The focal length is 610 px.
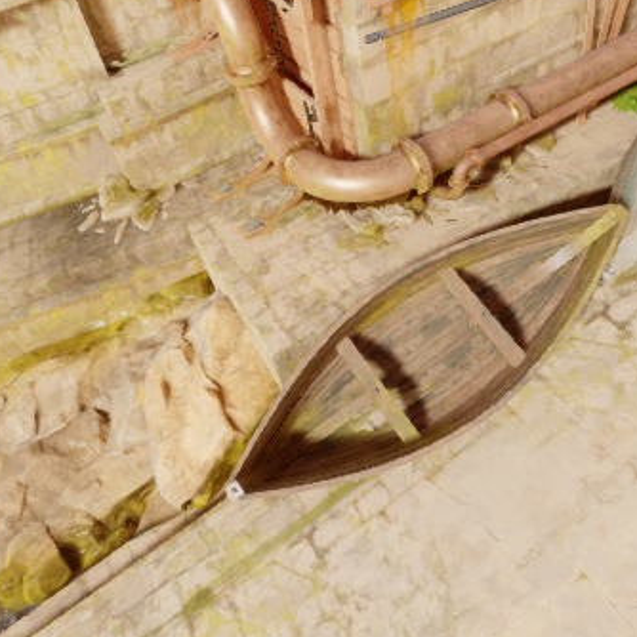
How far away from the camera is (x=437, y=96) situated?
7.68 meters

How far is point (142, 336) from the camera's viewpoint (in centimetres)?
946

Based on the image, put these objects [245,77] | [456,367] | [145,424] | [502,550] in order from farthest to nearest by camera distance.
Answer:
[145,424]
[456,367]
[245,77]
[502,550]

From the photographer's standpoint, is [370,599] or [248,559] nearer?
[370,599]

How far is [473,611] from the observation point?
22.4ft

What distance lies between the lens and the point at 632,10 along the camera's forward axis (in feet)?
28.0

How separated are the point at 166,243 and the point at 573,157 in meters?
6.00

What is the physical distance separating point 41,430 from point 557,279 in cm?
748

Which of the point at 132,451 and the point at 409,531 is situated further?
the point at 132,451

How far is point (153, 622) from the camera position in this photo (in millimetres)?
7604

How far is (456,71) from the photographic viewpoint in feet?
24.8

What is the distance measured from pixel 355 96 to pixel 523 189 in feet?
9.07

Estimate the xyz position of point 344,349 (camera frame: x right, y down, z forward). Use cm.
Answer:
(27, 32, 774)

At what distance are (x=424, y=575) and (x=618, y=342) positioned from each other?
346 centimetres

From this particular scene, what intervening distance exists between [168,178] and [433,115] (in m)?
4.27

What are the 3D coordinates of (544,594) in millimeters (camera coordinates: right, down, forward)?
(2119, 2567, 6738)

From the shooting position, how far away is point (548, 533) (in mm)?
6982

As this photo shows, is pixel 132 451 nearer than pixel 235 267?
No

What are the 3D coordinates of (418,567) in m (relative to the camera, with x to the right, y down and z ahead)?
(0.99, 2.53, 7.13)

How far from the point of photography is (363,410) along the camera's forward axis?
8056mm

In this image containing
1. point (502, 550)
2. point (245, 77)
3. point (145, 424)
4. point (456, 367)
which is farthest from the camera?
point (145, 424)

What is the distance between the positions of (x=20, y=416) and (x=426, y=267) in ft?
20.5

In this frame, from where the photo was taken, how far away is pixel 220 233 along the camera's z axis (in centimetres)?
880
